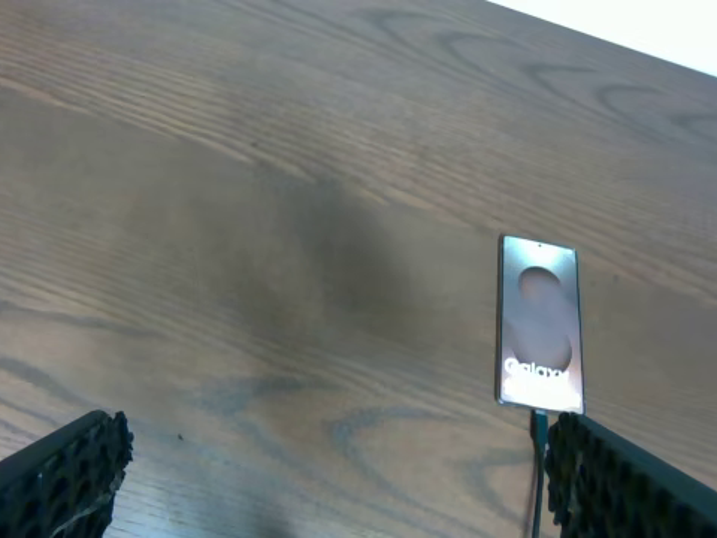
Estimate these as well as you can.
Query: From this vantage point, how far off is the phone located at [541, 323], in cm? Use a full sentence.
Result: The phone located at [541, 323] is at a depth of 44.6 cm.
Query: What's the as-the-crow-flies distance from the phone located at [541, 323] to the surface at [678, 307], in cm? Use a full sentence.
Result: The phone located at [541, 323] and the surface at [678, 307] sit about 15.8 cm from each other.
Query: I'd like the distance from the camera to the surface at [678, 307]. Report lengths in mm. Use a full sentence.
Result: Seen from the camera, the surface at [678, 307] lies at a depth of 490 mm.
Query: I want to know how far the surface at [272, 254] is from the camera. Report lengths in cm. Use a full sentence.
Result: Along the camera's viewing axis, the surface at [272, 254] is 42.3 cm out.
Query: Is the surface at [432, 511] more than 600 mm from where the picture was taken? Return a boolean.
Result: False
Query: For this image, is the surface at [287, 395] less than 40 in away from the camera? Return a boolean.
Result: True
